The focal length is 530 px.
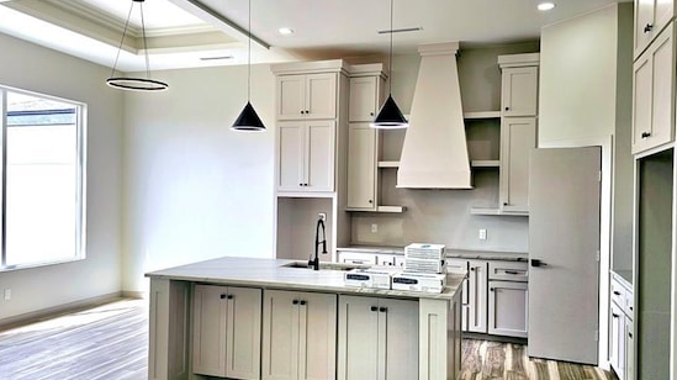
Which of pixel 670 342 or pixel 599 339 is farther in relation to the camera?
pixel 599 339

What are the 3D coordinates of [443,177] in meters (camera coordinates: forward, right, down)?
(5.91, 1.16, -0.14)

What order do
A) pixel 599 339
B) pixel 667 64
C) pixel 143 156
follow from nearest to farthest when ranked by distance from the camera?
pixel 667 64, pixel 599 339, pixel 143 156

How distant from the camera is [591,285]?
4799 mm

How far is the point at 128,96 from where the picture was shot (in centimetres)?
756

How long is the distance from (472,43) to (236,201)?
356 centimetres

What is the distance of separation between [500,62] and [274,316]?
368 centimetres

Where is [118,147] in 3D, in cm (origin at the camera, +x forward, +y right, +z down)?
(751, -312, -60)

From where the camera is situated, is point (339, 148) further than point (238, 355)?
Yes

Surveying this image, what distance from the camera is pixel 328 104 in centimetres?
614

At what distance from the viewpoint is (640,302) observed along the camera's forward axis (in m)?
3.08

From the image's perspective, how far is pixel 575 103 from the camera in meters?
4.97

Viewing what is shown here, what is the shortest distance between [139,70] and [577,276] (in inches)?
240

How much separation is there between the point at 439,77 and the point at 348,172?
1.51 meters

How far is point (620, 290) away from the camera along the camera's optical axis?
4205mm

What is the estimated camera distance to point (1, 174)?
5832mm

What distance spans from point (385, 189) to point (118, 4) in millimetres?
3605

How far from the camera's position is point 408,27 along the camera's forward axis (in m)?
5.45

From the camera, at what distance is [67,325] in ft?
19.3

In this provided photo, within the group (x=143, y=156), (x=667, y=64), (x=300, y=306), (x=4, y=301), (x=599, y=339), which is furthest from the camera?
(x=143, y=156)

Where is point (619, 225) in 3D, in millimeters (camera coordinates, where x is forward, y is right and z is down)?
(4628, 2416, 303)

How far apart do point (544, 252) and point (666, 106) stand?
8.41 feet
